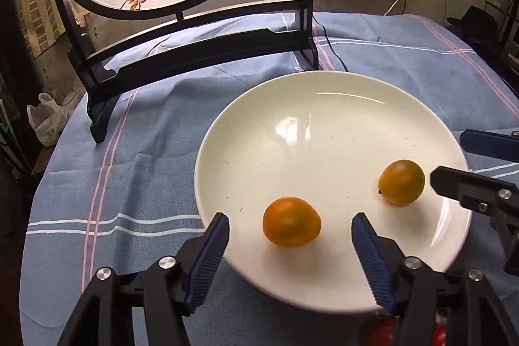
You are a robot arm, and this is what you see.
1. Judging by the image, which way, down or up, should the black stand at column 105, row 86 go to reach the orange fruit at column 291, row 223?
A) up
B) down
B
2. Is the white plate at column 316, row 137 at a larger or smaller distance from the camera than the orange fruit at column 291, row 223? Select farther or closer.
A) farther
B) closer
A
3. Is the orange fruit at column 291, row 223 too wide to fit between gripper fingers opened all the way to 9 cm?
A) No
B) Yes
A
